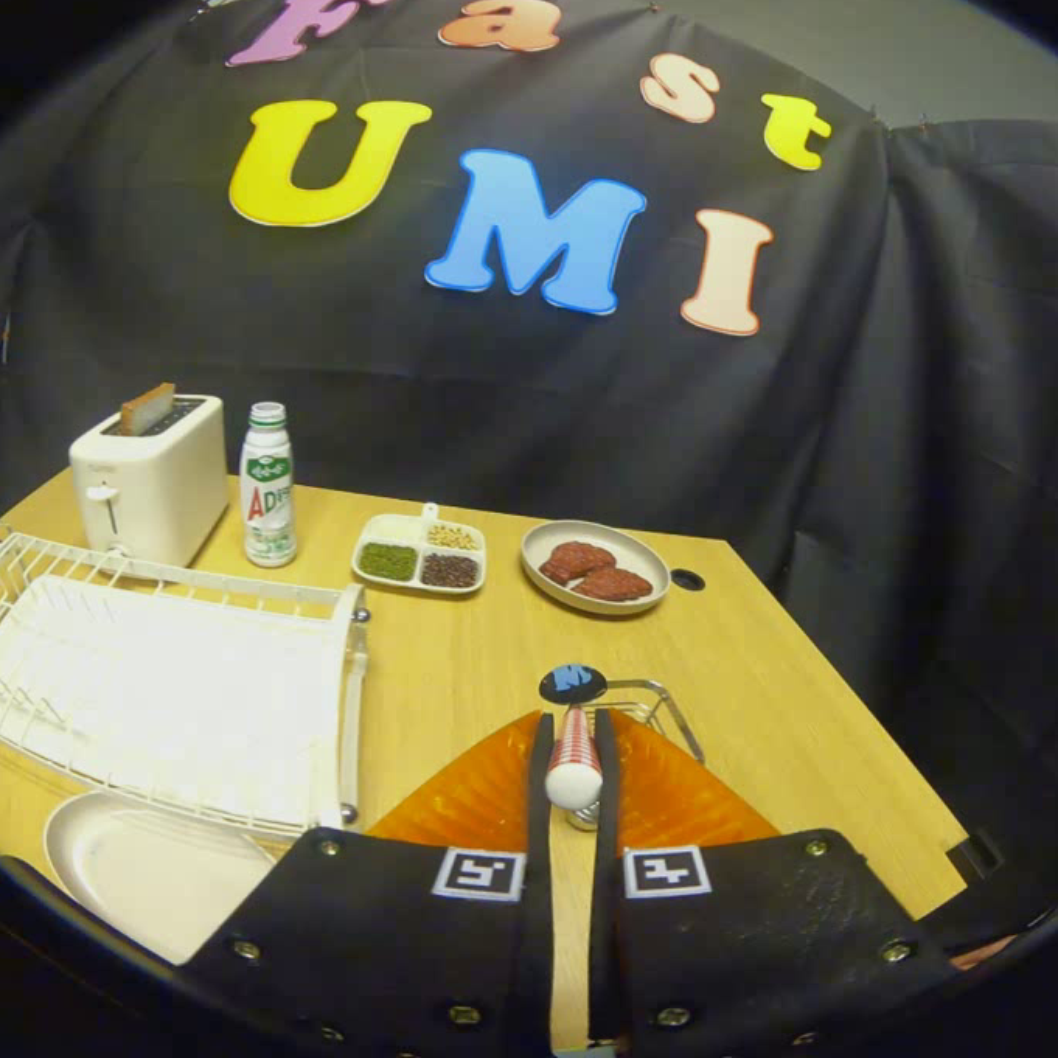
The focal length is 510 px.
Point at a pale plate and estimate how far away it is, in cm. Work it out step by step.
Pixel: (642, 563)
Endpoints: (523, 544), (666, 592)
Apparent size = sqrt((666 - 523)^2 + (592 - 544)^2) = 151 px
Real size ≈ 20.3 cm
Depth = focal length * real size / apparent size = 510 * 20.3 / 151 = 68.6 cm
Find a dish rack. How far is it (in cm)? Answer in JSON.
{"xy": [167, 675], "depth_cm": 29.7}
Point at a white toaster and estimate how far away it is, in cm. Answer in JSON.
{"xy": [153, 485], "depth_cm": 34.4}
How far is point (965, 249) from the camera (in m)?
0.711
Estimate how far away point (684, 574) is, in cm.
72.6
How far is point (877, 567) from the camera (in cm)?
95.6
